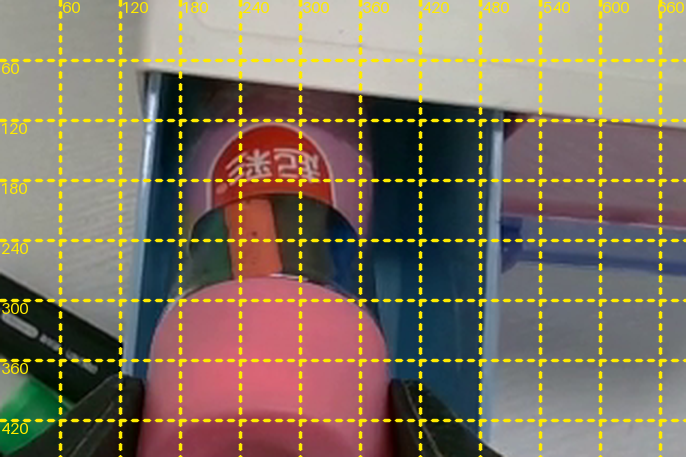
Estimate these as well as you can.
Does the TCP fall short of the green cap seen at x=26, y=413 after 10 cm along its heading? no
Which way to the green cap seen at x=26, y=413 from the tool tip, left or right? For the green cap seen at x=26, y=413, it's left.
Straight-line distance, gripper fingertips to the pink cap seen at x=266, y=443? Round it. About 3 cm straight-line.
